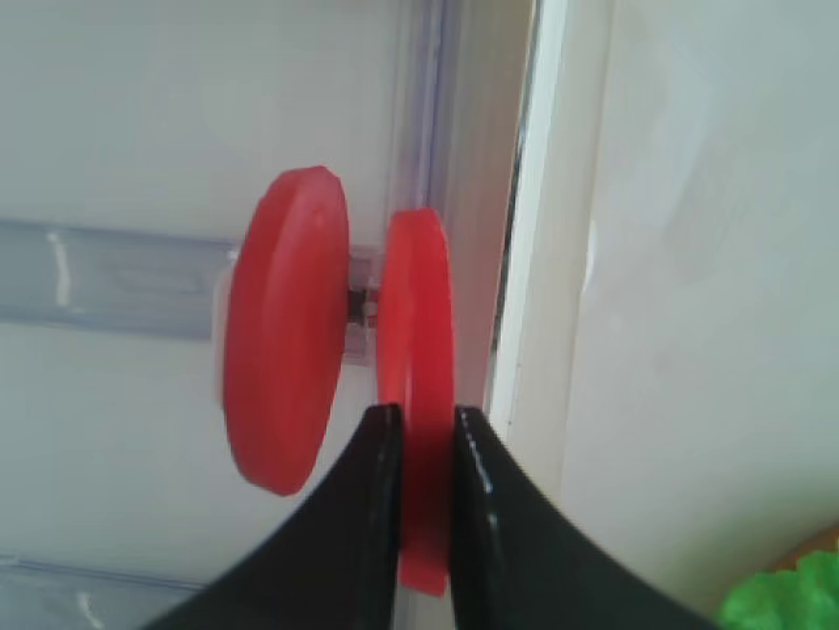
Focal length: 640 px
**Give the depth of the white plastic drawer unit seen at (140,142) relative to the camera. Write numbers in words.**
twenty centimetres

